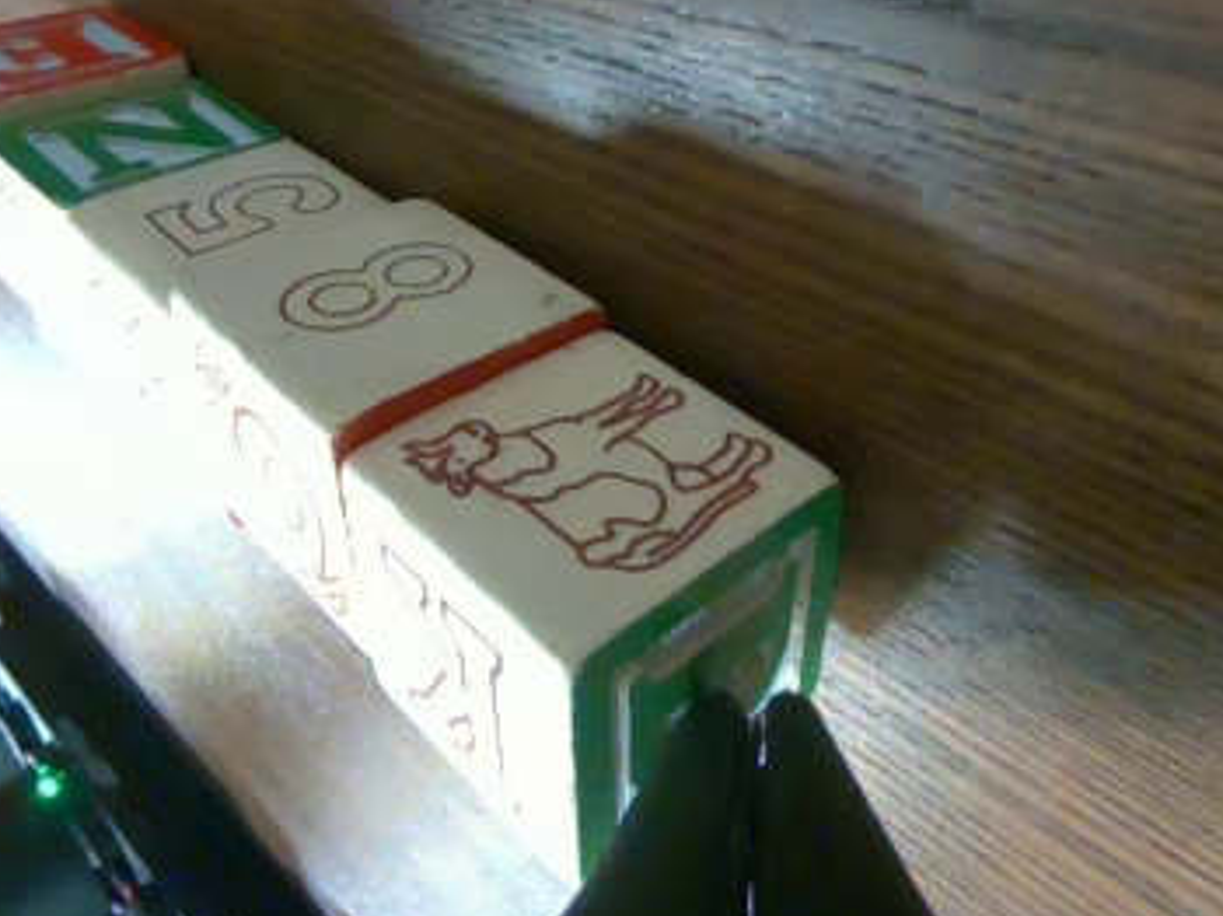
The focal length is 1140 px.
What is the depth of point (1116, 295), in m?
0.075
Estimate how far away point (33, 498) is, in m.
0.409
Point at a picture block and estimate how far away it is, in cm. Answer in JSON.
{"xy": [595, 526], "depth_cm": 8.8}
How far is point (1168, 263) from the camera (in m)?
0.071
